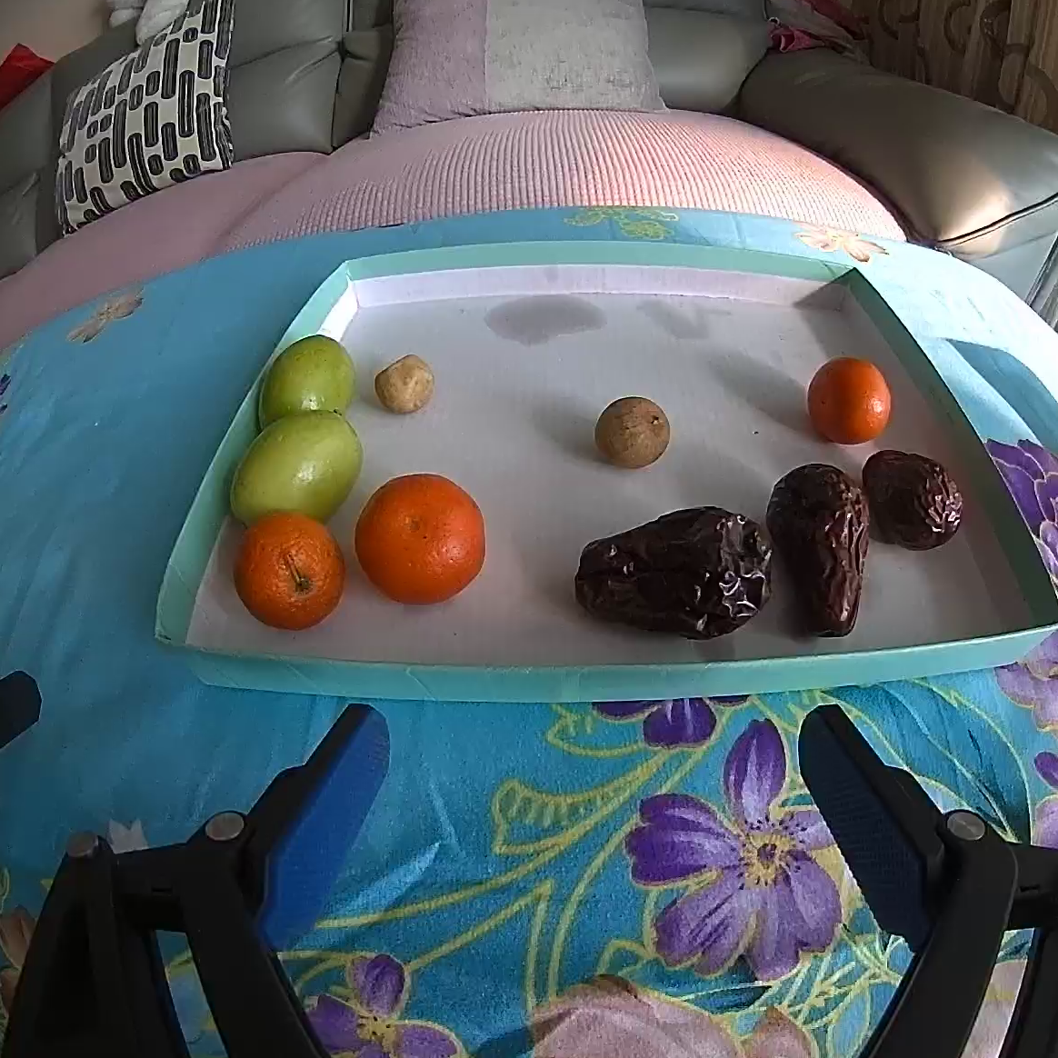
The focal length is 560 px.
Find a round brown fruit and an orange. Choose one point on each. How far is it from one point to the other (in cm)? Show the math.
Round brown fruit: at (630, 435), depth ≈ 18.4 cm
Orange: at (418, 530), depth ≈ 14.7 cm
Gap across the image ≈ 6.9 cm
Depth gap = 18.4 - 14.7 = 3.7 cm
Distance = √(gap across the image² + depth gap²) = √(6.9² + 3.7²) = 7.8 cm
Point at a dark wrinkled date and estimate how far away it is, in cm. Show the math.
Pixel: (691, 571)
Edges: (579, 567), (768, 576)
Size in the image = √((768 - 579)² + (576 - 567)²) = 189 px
Real size ≈ 5.3 cm
Depth = focal length × real size / size in the image = 560 × 5.3 / 189 = 15.7 cm
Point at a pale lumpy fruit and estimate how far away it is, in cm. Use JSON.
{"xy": [403, 386], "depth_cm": 20.3}
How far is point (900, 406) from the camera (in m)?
0.23
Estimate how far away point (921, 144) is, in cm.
40.6
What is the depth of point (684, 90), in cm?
66.8
